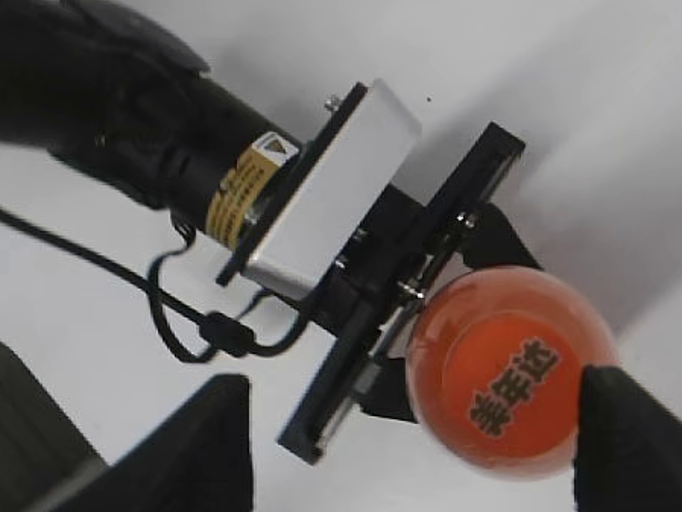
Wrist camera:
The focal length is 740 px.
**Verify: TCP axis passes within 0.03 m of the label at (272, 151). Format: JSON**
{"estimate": false}

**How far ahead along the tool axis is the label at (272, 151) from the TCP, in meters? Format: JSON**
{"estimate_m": 0.195}

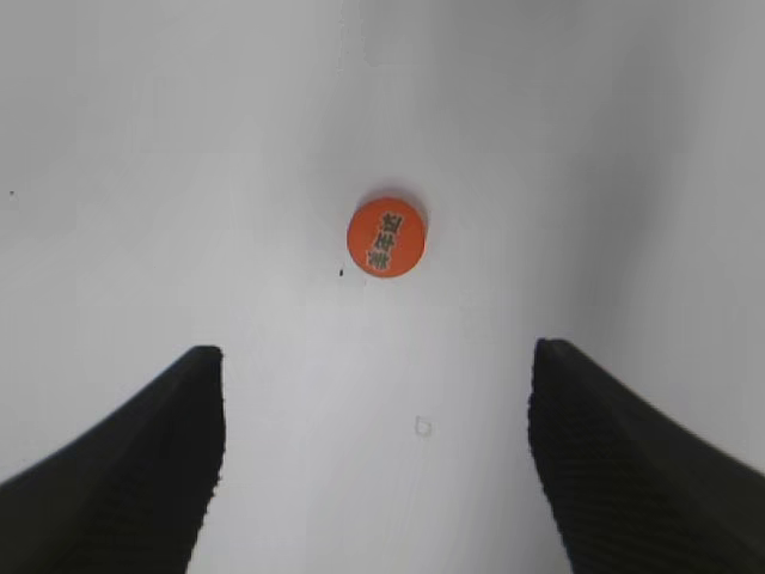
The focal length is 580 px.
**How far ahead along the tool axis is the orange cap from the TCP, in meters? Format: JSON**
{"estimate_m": 0.091}

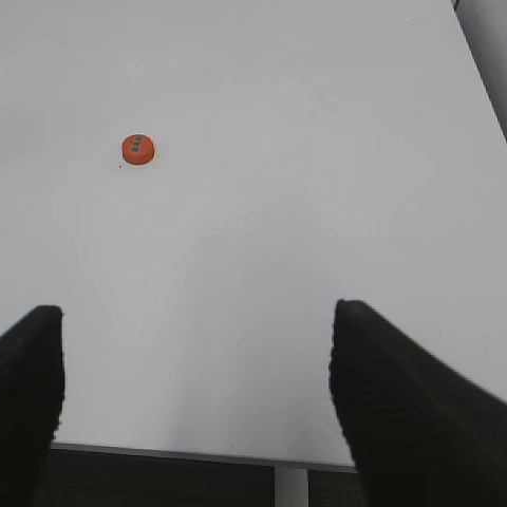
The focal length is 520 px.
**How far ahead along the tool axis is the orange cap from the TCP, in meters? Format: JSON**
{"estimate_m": 0.365}

